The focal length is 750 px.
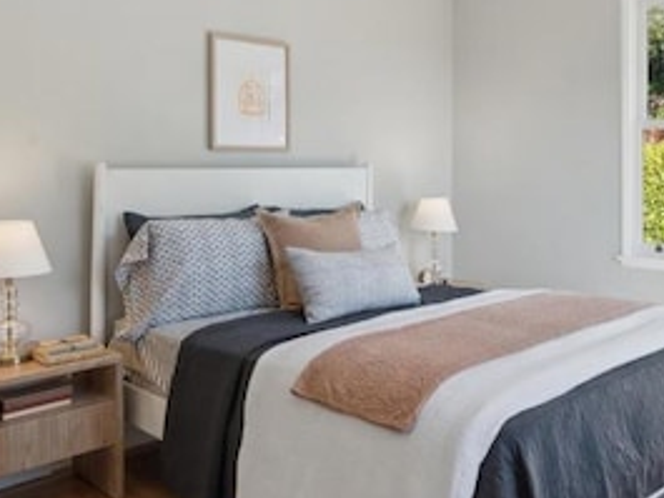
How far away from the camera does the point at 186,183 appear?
352 cm

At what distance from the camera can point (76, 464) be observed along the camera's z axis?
10.9ft

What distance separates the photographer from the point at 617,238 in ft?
12.8

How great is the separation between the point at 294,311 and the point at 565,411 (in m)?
1.36

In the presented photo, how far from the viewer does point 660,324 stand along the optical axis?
2.62m

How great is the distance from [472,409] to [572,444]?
0.32 m

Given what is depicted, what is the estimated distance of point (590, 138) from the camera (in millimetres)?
3980

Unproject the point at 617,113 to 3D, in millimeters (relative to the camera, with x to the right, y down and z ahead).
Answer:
(1550, -730, 3836)

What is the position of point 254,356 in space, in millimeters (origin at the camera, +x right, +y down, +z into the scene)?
(-229, 334, 2514)

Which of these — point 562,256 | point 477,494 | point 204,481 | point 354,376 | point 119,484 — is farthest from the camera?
point 562,256

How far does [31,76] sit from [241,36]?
1006mm

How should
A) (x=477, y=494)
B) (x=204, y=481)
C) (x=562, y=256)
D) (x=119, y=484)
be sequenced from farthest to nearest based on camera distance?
1. (x=562, y=256)
2. (x=119, y=484)
3. (x=204, y=481)
4. (x=477, y=494)

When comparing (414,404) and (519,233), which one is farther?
(519,233)

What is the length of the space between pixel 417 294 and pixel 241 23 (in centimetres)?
161

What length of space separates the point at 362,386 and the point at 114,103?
1886mm

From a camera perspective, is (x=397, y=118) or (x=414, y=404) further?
(x=397, y=118)

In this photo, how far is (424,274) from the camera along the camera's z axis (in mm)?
4186

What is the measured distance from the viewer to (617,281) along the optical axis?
3915mm

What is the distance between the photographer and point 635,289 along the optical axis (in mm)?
3835

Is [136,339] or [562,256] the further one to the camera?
[562,256]

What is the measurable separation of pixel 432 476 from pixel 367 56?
9.59ft

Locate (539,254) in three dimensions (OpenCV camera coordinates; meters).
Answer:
(1.23, 0.03, 4.29)

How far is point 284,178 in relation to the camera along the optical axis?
12.7 feet
